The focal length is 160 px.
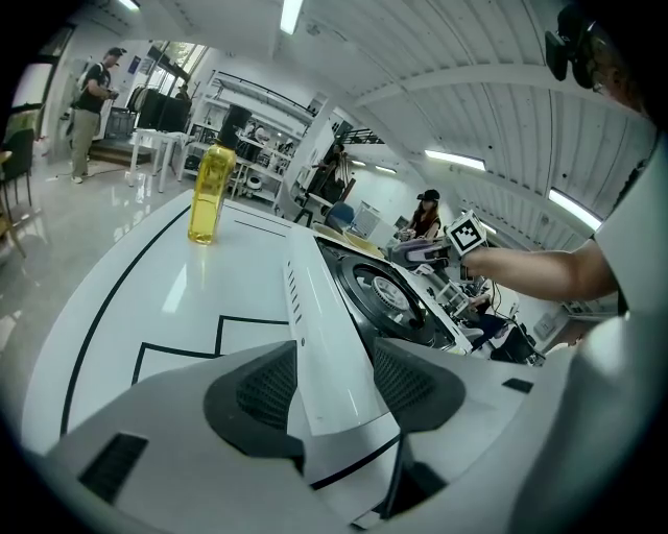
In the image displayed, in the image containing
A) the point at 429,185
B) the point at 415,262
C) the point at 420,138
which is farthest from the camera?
the point at 429,185

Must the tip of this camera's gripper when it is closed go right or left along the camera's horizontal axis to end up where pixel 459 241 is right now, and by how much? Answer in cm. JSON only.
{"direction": "right", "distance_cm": 27.0}

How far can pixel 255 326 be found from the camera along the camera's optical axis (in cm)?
16.9

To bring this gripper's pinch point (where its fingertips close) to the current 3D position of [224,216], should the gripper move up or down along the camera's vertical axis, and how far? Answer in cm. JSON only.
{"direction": "up", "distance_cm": 17.0}

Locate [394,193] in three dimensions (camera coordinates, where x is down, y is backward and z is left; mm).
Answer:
(-2620, -5164, -2142)

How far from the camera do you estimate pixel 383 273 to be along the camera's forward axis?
0.718 feet

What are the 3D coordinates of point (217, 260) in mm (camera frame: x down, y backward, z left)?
(-10, -213, 181)

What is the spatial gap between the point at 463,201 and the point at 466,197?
0.485 metres

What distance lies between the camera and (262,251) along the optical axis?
0.959ft

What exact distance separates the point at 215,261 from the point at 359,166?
23.822 feet

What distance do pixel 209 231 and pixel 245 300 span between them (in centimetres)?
12.9

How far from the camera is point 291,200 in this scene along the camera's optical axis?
4.778 feet

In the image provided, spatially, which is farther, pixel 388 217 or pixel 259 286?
pixel 388 217

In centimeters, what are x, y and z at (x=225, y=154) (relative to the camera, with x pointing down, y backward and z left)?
(-14.9, -16.0, 14.4)

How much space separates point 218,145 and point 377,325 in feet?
0.950

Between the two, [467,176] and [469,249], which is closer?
[469,249]

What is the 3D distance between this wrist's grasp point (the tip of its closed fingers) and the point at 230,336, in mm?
127

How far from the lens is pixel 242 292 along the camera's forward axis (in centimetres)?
19.7

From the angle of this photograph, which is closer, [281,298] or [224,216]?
[281,298]

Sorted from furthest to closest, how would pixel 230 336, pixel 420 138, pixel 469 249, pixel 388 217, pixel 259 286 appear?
pixel 388 217, pixel 420 138, pixel 469 249, pixel 259 286, pixel 230 336

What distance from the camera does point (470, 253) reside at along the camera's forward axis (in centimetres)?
29.0

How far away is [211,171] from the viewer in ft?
0.525

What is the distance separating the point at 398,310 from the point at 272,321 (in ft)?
0.499

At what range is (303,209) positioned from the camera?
57.93 inches

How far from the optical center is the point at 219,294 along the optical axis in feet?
0.572

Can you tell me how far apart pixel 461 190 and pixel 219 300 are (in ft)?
18.458

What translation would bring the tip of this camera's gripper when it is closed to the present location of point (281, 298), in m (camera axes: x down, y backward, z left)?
(-0.005, -0.117, 0.087)
